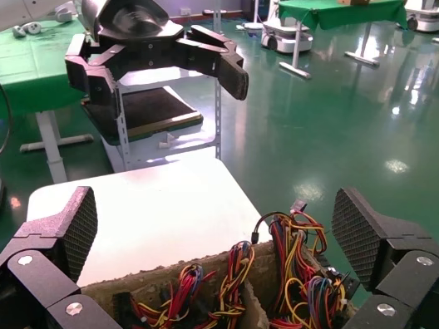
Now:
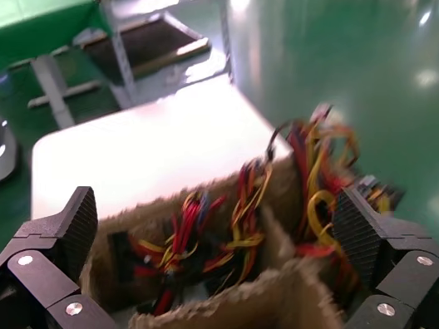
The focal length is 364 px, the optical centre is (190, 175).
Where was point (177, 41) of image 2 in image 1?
[173, 109]
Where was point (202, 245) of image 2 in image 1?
[192, 311]
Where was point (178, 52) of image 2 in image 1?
[172, 120]
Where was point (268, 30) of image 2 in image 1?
[256, 107]
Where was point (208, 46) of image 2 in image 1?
[200, 118]
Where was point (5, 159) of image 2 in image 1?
out of view
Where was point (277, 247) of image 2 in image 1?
[255, 318]
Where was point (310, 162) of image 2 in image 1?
[287, 249]
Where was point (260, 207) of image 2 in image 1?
[244, 283]
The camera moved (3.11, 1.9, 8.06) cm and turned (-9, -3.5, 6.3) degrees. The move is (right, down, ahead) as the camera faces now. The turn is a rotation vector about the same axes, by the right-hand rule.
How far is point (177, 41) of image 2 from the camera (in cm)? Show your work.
Same point in image 1: (173, 109)
Lens distortion: small
With the camera's turn undone = (173, 109) rotated by (9, 3.5, -6.3) degrees = (184, 49)
Parallax in y = 49 − 41 = 8 px, too small to triangulate
Depth by eye ≈ 187.4 cm
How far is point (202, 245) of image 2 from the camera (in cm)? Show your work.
Same point in image 1: (192, 311)
Lens distortion: small
With the camera's turn undone = (192, 311) rotated by (9, 3.5, -6.3) degrees = (225, 247)
Parallax in x = 225 − 202 = 23 px
Pixels from centre = 225 − 190 = 35 px
Depth = (focal length × move right − pixels from centre × move ahead) / parallax = (364 × 3.11 − 35 × 8.06) / 23 = (1132.04 − 282.1) / 23 = 849.94 / 23 = 37.0 cm
